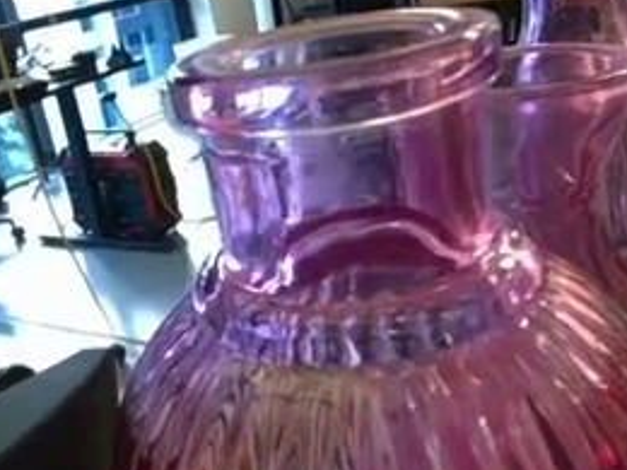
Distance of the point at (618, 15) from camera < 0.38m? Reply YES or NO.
YES
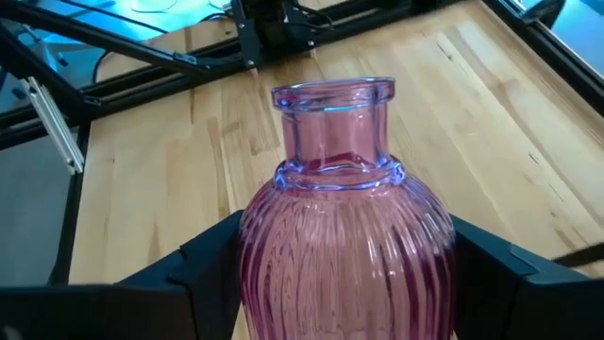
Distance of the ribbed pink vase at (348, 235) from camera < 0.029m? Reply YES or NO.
NO
